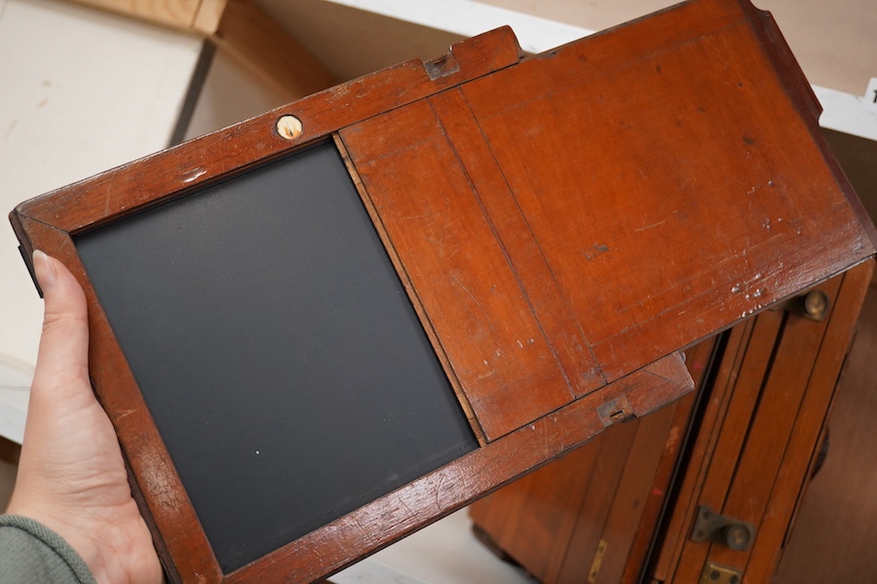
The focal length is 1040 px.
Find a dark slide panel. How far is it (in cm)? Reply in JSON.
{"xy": [275, 350], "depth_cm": 45.4}
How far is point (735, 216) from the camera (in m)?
0.472
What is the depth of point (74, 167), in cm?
66.7
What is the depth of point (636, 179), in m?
0.471
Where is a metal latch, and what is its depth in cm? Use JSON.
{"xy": [722, 529], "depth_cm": 59.1}
